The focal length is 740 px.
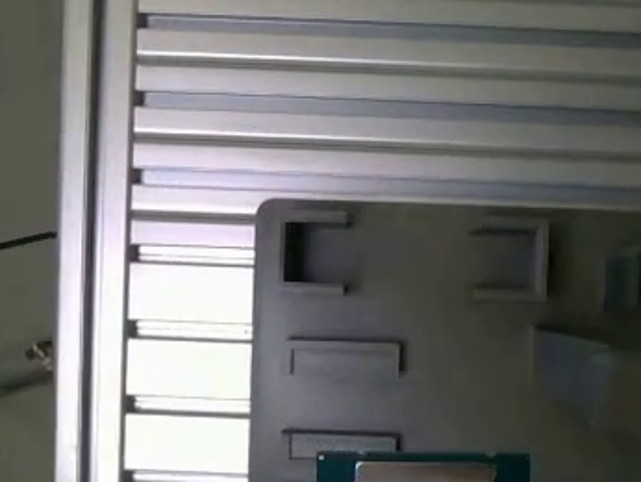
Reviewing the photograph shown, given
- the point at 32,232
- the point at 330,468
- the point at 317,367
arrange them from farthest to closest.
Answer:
the point at 32,232 > the point at 317,367 > the point at 330,468

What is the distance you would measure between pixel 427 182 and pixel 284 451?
0.509ft

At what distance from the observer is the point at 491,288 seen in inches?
14.38

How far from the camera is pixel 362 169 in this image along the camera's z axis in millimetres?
384

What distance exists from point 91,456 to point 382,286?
180mm

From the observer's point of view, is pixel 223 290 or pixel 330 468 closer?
pixel 330 468

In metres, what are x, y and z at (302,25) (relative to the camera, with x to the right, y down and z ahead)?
(-0.008, -0.110, 0.391)

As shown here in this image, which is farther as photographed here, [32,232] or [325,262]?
[32,232]

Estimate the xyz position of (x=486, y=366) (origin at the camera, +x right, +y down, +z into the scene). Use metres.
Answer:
(0.085, 0.064, 0.367)

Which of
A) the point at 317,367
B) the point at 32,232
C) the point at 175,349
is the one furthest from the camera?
the point at 32,232

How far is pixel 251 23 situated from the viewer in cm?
39.2

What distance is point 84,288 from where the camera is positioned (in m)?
0.387

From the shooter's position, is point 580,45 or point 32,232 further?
point 32,232

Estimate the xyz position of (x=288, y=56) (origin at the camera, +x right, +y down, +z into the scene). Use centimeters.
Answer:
(-1.6, -9.4, 38.9)

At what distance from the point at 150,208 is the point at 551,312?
0.701ft

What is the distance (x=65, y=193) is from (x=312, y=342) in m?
0.150

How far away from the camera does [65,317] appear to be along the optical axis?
387 millimetres

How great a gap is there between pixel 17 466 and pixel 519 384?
3.593 feet

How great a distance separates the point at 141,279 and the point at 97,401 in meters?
0.070

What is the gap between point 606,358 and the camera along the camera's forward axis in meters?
0.234

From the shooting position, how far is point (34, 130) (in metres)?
1.266

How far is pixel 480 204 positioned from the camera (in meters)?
0.374

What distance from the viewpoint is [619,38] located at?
0.379m
